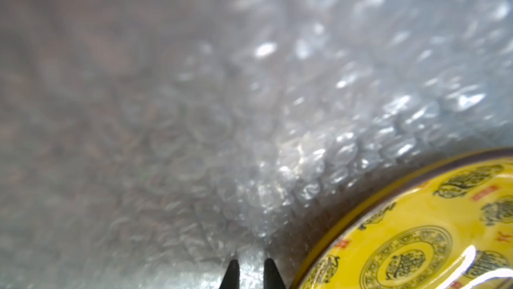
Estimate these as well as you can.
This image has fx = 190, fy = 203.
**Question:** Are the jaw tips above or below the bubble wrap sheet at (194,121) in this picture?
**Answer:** below

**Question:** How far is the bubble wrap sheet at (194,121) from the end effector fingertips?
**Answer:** 7.2 centimeters

